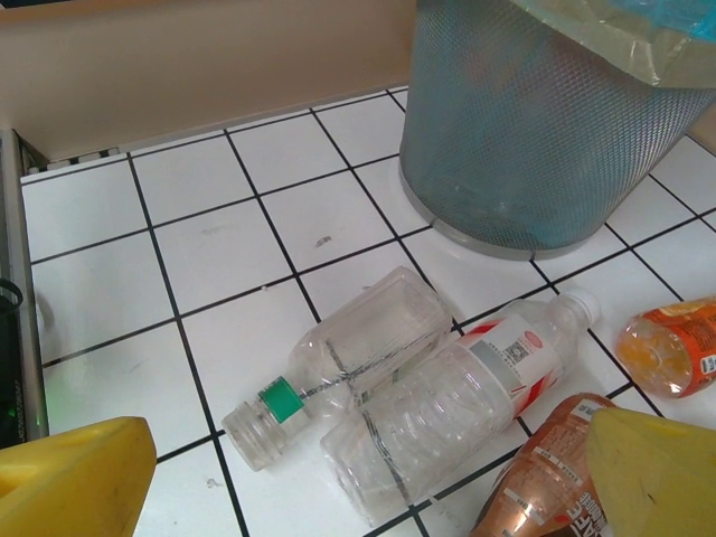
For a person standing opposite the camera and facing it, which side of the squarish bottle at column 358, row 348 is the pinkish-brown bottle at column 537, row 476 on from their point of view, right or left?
Left.
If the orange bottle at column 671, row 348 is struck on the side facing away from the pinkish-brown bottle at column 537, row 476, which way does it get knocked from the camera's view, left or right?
Left.
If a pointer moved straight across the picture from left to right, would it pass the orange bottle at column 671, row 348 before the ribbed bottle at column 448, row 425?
No.
